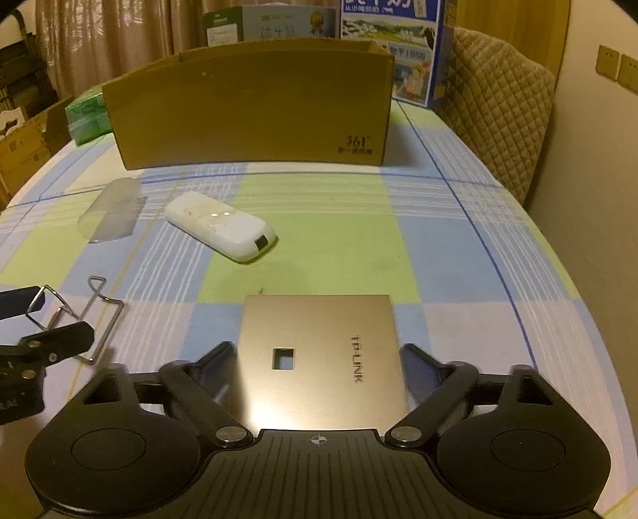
Camera-to-spot at <75, 206> range (inches)?

The spot at <75, 206> sits 10.8in from the camera.

Which is closer: the spot at <346, 43>, the spot at <356, 177>?

Between the spot at <346, 43> and the spot at <356, 177>, the lens is nearest to the spot at <356, 177>.

Does the spot at <144, 83> appear closer to the camera than the spot at <265, 410> in this picture? True or false?

False

Which object has the greater depth, the spot at <485, 350> or the spot at <450, 382>?

Between the spot at <485, 350> and the spot at <450, 382>, the more distant from the lens is the spot at <485, 350>.

What's the distance between the spot at <265, 410> and the spot at <144, 83> (inches)?

A straight line from the spot at <265, 410> to the spot at <144, 83> would be 13.2in long.

